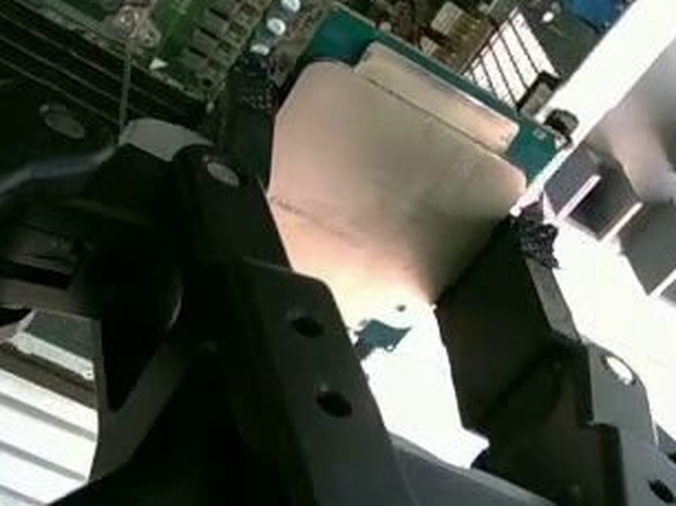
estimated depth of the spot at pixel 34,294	10.5 cm
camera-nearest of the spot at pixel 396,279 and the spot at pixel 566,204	The spot at pixel 396,279
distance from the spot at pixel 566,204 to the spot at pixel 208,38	18.1 cm
